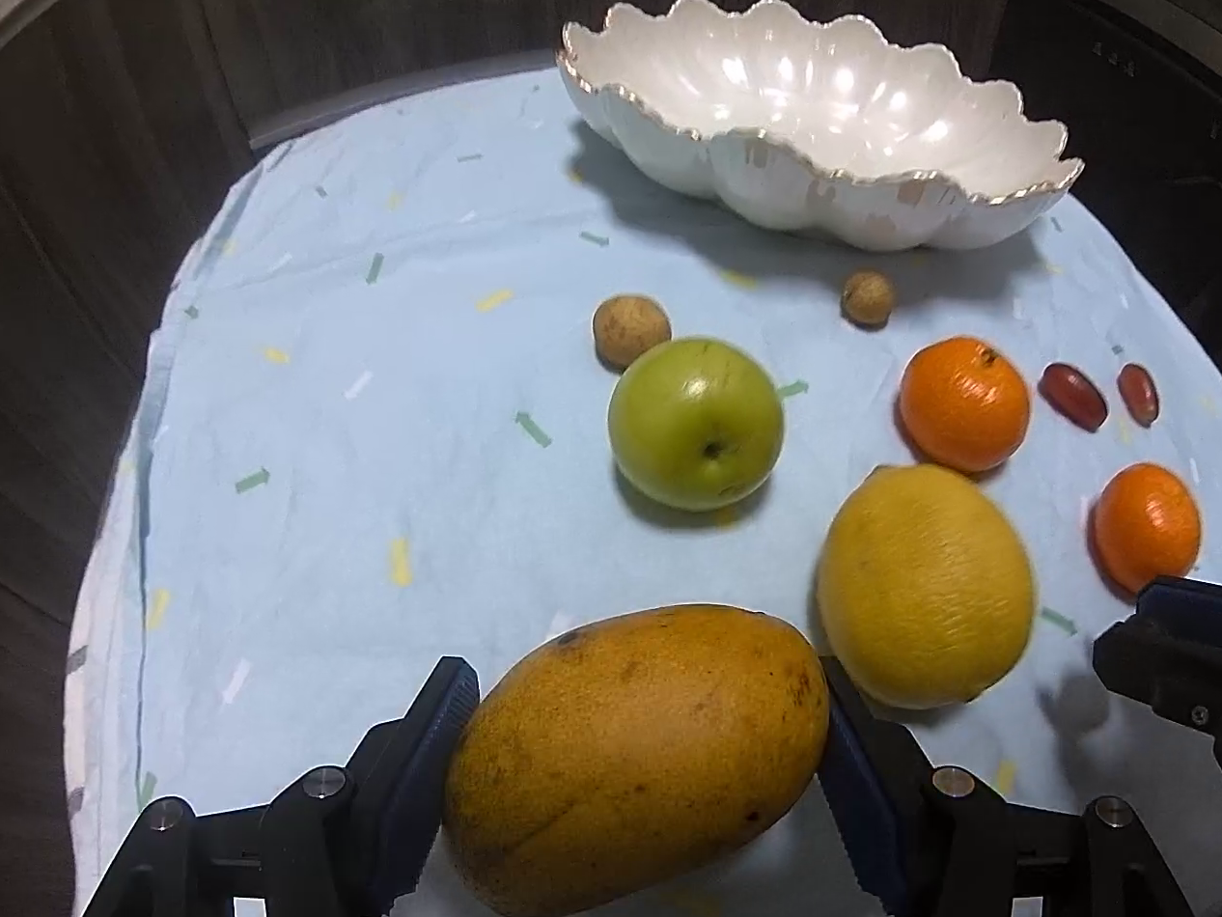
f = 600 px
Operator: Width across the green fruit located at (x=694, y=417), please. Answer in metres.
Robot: 0.046 metres or so.
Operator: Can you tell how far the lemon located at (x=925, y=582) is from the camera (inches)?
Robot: Roughly 4.4 inches.
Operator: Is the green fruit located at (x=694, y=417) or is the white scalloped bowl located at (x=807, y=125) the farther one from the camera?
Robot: That's the white scalloped bowl.
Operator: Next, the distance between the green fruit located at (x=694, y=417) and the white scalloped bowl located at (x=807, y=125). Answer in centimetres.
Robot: Roughly 29.5 centimetres.
